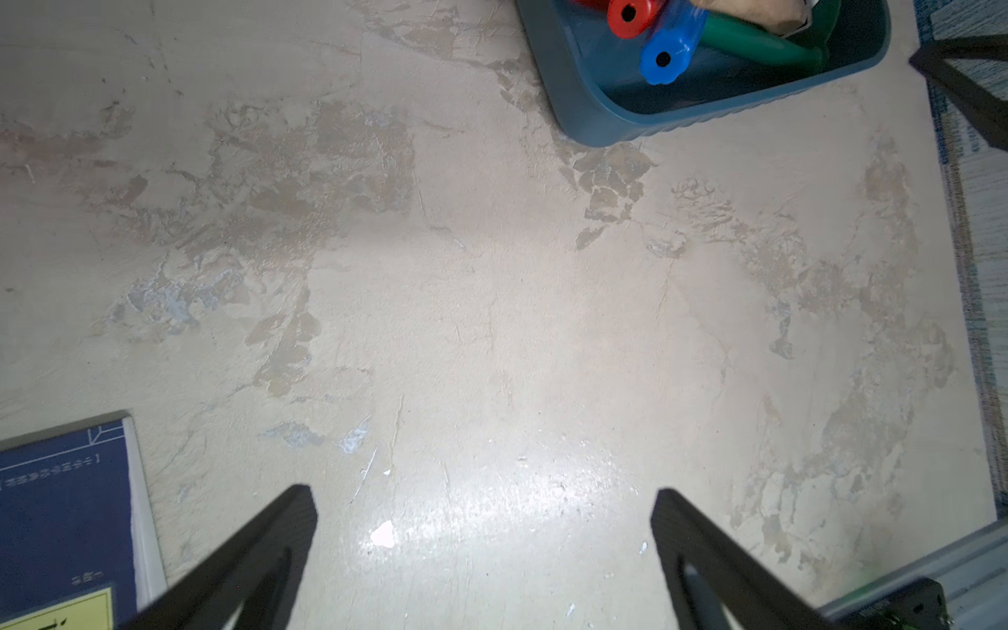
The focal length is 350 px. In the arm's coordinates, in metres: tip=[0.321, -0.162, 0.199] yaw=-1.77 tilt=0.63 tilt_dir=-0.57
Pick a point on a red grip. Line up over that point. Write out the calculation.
Red grip: at (638, 20)
Where the gripper would land: (428, 405)
Error right in the image ≈ 0.100 m
Error up in the image ≈ 0.207 m
Image right, in the arm's axes = (cos(yaw), sin(yaw)) = (cos(-1.77), sin(-1.77)) = (-0.198, -0.980)
Image up, in the arm's axes = (-sin(yaw), cos(yaw)) = (0.980, -0.198)
Move = error right · image right + error up · image up = 0.100 · (-0.198, -0.980) + 0.207 · (0.980, -0.198) = (0.183, -0.139) m
Target = tip + move = (0.321, -0.162) + (0.183, -0.139) = (0.504, -0.301) m
Length of the move = √(0.183² + (-0.139)²) = 0.230 m
Already lined up (within 0.02 m)? 0.230 ≥ 0.02, so no
